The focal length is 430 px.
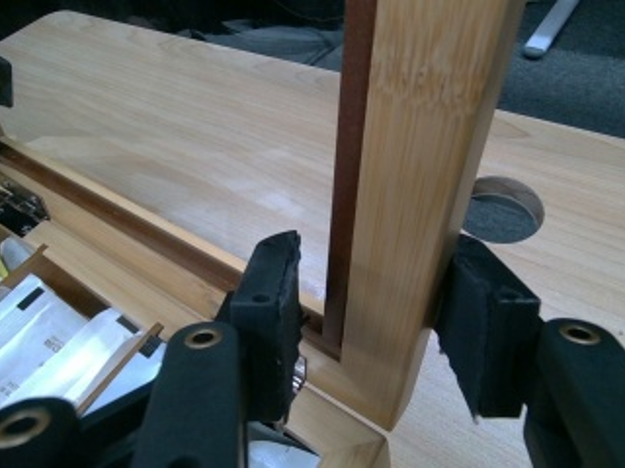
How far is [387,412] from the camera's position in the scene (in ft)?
0.306

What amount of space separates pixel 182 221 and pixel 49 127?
18.2 centimetres

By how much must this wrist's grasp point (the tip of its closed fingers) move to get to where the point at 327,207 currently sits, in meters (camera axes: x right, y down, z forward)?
(-0.005, -0.023, 0.147)

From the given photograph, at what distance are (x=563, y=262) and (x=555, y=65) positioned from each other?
140.4 centimetres

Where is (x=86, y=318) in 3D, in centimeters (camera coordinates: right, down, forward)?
(-9.4, 3.6, 18.1)

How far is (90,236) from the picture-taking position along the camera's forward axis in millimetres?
167

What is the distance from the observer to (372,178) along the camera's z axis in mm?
64

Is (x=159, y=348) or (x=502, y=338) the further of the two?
(x=159, y=348)

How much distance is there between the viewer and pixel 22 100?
1.293 feet

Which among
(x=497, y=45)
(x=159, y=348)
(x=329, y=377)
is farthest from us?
(x=159, y=348)

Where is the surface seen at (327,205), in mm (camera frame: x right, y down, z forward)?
(9, -17, 259)

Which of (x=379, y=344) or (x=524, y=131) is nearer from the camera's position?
(x=379, y=344)

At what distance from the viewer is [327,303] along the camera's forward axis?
0.282 feet

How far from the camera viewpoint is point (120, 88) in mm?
381

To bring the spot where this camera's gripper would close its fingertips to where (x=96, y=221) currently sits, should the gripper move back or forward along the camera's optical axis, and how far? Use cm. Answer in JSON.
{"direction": "forward", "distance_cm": 4.5}

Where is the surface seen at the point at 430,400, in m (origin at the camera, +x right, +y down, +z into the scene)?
(0.052, 0.073, 0.182)

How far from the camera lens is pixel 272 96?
0.338 metres

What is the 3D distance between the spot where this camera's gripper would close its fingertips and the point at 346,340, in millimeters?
29

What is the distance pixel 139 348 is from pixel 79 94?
1.135 feet

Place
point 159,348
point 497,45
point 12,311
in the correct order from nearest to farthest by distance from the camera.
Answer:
point 497,45 < point 159,348 < point 12,311

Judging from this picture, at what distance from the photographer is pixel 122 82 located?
38.7cm

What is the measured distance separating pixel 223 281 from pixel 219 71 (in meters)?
0.305

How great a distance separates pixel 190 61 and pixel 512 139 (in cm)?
28.7

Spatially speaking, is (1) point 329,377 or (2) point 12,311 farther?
(2) point 12,311

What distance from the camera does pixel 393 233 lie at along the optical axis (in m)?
0.068

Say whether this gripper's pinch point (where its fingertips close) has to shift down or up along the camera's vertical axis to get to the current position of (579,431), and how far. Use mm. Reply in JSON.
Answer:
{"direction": "down", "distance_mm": 18}

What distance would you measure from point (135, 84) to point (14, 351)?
28.5 cm
